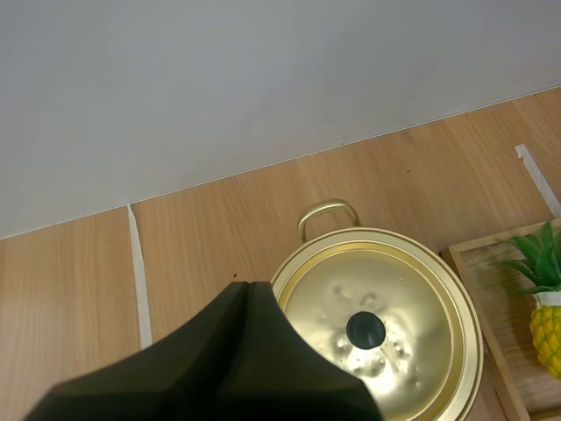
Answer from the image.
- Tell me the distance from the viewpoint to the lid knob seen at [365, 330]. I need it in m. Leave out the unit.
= 0.241
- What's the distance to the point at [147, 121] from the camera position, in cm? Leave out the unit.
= 28.6
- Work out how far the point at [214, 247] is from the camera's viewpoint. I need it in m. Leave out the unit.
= 0.380
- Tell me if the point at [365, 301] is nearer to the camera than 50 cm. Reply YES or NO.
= YES
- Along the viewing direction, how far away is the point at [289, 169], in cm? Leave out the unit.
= 40.3
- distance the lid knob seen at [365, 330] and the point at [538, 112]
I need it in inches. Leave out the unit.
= 13.5
